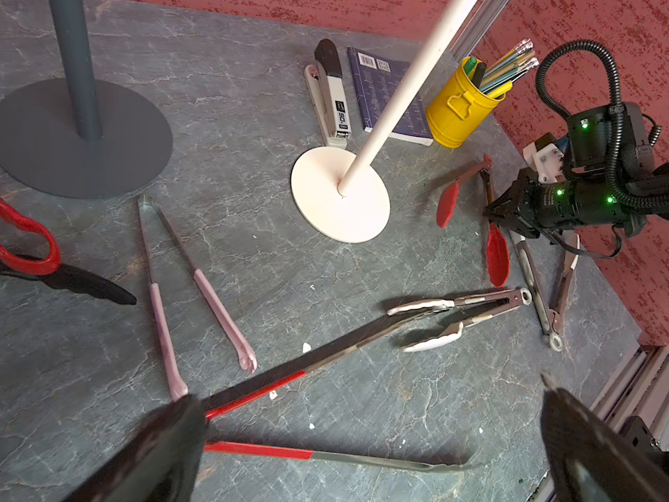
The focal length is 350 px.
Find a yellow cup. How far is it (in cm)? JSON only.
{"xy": [461, 107], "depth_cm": 56.9}
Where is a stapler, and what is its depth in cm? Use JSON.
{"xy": [324, 75], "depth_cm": 49.2}
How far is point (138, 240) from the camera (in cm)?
31.6
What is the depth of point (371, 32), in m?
0.70
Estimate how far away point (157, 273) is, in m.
0.31
